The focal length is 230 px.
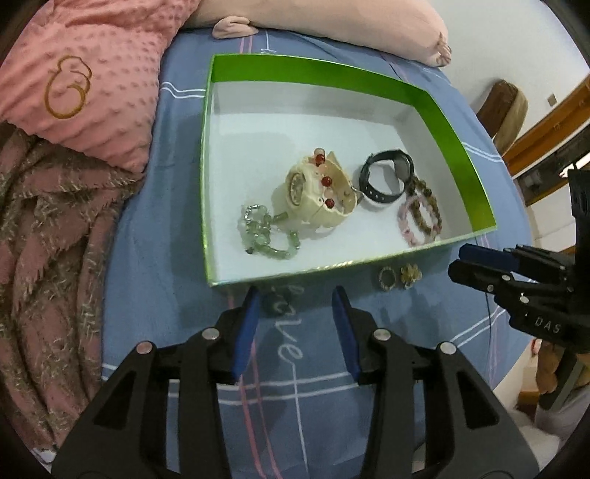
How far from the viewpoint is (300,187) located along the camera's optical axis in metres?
0.178

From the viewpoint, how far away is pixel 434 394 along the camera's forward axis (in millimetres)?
53

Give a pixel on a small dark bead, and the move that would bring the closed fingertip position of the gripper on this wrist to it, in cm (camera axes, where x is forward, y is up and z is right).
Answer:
[273, 304], offset (4.1, -2.0, -1.6)

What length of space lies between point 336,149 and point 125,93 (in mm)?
222

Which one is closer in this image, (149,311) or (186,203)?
(149,311)

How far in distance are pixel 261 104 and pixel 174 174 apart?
0.129m

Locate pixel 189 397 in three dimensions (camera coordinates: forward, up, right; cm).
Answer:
(4.7, -4.7, -3.0)

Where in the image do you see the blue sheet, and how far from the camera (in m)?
[155,280], 0.152 m

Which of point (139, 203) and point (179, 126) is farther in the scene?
point (179, 126)

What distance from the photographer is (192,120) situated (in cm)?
20.5

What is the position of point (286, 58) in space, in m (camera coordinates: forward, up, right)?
(0.173, 0.173, -0.008)

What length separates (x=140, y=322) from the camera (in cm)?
13.9

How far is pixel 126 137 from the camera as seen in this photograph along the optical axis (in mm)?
139

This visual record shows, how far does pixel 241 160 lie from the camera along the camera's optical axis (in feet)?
0.662

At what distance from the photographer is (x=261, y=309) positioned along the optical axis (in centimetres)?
16.8

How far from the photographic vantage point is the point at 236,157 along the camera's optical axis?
20.1 centimetres

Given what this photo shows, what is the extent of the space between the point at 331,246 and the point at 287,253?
0.041 m

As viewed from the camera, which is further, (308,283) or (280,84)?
(280,84)

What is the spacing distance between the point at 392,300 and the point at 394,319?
0.019m
